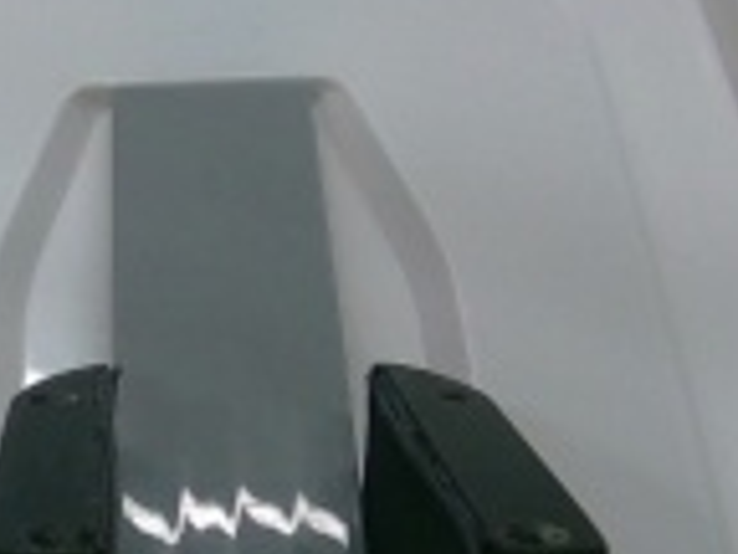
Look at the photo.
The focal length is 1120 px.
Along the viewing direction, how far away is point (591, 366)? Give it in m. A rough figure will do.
0.16

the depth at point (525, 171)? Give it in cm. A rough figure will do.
18

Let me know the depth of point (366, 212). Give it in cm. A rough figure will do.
18

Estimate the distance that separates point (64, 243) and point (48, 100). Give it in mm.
28

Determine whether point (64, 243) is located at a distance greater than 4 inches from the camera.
Yes

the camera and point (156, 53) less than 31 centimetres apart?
Yes

